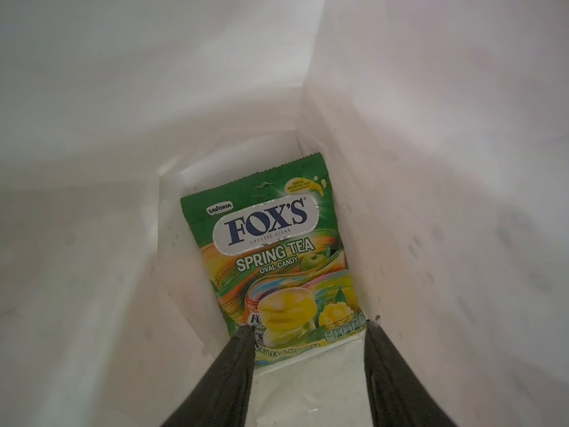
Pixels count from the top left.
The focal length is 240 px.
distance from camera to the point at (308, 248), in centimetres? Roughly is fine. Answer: 21 cm
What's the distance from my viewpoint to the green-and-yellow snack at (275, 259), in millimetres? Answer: 218 mm
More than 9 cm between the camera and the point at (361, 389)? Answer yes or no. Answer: Yes
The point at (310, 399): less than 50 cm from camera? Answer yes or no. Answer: Yes
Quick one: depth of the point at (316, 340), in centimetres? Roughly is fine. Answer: 21 cm
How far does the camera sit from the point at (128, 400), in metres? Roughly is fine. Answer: 0.14 m
